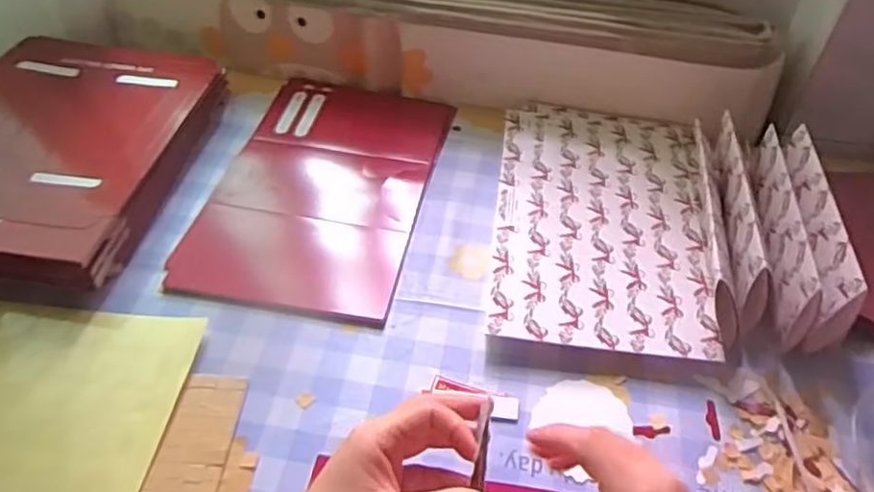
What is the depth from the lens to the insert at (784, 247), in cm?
53.5
